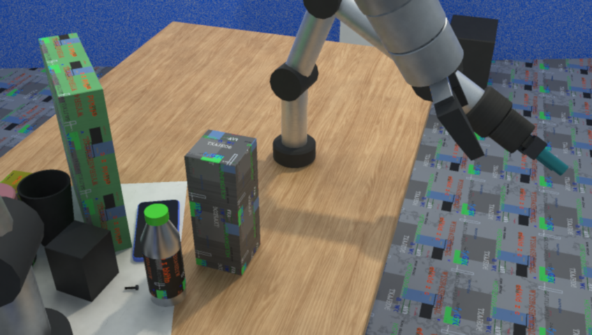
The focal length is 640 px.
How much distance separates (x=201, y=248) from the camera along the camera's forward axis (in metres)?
0.930

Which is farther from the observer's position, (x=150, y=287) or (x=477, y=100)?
(x=477, y=100)

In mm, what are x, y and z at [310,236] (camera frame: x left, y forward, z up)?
(-22, 1006, -108)

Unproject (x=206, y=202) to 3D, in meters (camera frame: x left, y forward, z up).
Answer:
(0.122, 0.878, -0.048)

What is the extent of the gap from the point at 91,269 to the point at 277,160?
1.352ft

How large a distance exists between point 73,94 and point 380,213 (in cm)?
51.1

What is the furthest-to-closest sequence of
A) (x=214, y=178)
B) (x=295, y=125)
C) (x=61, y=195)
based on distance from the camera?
(x=295, y=125) > (x=61, y=195) > (x=214, y=178)

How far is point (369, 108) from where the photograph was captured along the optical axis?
1348mm

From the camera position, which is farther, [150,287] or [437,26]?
[150,287]

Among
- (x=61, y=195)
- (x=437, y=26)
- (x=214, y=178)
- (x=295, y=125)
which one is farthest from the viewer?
(x=295, y=125)

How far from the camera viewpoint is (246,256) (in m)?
0.935

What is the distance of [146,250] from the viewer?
830 millimetres

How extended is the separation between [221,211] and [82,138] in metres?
0.208

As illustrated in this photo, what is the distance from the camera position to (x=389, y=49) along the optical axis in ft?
1.895

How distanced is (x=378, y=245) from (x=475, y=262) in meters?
1.186

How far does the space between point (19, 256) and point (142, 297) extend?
242 mm

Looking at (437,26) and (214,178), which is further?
(214,178)

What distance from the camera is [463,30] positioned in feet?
9.295

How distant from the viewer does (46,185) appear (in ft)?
3.227

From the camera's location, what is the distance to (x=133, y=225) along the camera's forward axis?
102.7 cm

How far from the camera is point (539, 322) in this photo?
1860 millimetres

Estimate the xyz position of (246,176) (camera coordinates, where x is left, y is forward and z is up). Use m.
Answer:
(0.067, 0.874, -0.012)

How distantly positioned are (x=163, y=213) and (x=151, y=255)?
0.059 m
